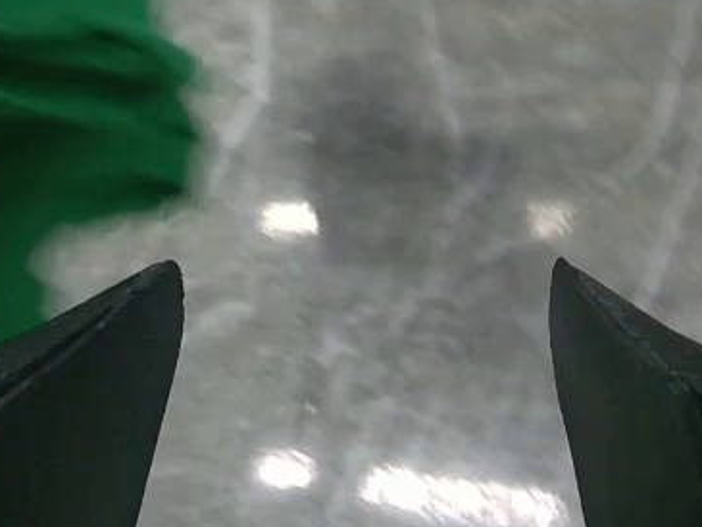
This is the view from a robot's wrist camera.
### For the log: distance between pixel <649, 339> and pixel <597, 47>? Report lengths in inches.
Looks like 12.1 inches.

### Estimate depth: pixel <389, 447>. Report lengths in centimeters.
Its depth is about 41.8 centimeters.

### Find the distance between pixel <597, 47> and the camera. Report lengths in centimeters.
37.1 centimeters or so.

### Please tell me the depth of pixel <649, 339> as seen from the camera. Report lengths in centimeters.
About 10.2 centimeters.

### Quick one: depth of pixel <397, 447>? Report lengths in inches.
Roughly 16.4 inches.

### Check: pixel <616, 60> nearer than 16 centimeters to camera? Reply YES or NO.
NO.

